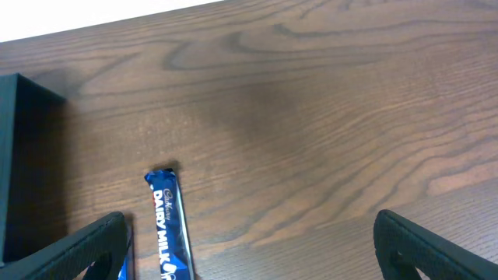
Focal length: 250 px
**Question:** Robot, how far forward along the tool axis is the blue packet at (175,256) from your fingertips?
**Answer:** It's 11.2 cm.

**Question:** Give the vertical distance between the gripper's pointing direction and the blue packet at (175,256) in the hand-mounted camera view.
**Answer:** Nudge it 14.6 cm down.

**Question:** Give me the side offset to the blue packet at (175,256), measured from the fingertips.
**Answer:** 7.4 cm left or so.

